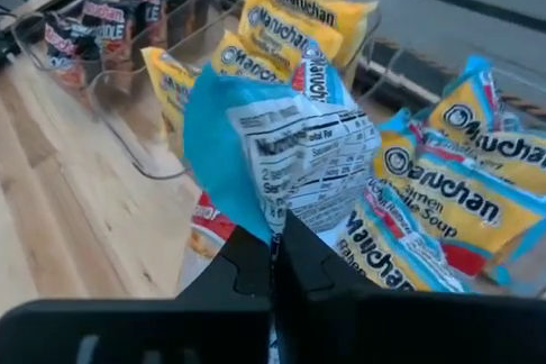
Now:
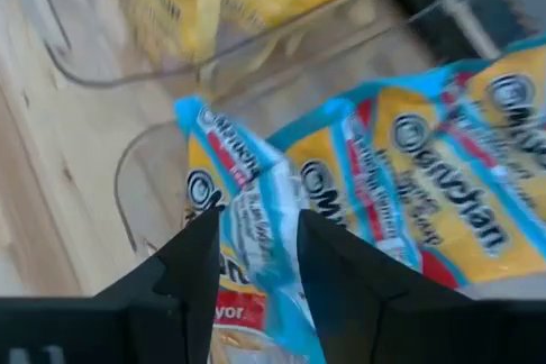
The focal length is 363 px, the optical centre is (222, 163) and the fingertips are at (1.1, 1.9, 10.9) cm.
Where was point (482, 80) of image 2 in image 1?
[436, 116]
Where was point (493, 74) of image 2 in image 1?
[441, 110]
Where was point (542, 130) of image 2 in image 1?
[493, 132]
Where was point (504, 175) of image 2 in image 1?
[475, 164]
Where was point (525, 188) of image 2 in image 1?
[499, 172]
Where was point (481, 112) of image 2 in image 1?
[445, 136]
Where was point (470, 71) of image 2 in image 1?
[425, 113]
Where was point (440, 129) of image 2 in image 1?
[418, 151]
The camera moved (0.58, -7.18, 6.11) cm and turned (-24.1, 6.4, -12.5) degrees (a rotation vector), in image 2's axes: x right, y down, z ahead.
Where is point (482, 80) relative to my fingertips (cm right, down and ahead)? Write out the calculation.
In image 1: (436, 116)
Lens distortion: small
Without the rotation = (436, 116) rotated by (24.1, -6.4, 12.5) degrees = (429, 1)
Shift in y = 1 − 80 = -79 px
Pixels from centre = 1 − 163 = -162 px
Depth = (focal length × move down − pixels from centre × move ahead) / shift = (363 × (-7.18) − (-162) × 6.11) / (-79) = (-2606.34 − (-989.82)) / (-79) = -1616.52 / (-79) = 20.5 cm
Right of the camera ≈ 14.9 cm
Down from the camera ≈ -4.8 cm
Offset = (right, down, depth) − fingertips = (14.9, -4.8, 20.5) − (1.1, 1.9, 10.9) = (13.8, -6.7, 9.6) cm
Would closing now pinch that exact spot? no
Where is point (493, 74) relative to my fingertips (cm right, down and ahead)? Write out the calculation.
In image 1: (441, 110)
Lens distortion: small
Without the rotation = (441, 110) rotated by (24.1, -6.4, 12.5) degrees = (437, -4)
Shift in y = -4 − 74 = -78 px
Pixels from centre = -4 − 163 = -167 px
Depth = (focal length × move down − pixels from centre × move ahead) / shift = (363 × (-7.18) − (-167) × 6.11) / (-78) = (-2606.34 − (-1020.37)) / (-78) = -1585.97 / (-78) = 20.3 cm
Right of the camera ≈ 15.4 cm
Down from the camera ≈ -5.1 cm
Offset = (right, down, depth) − fingertips = (15.4, -5.1, 20.3) − (1.1, 1.9, 10.9) = (14.3, -7.0, 9.4) cm
Would closing now pinch that exact spot? no
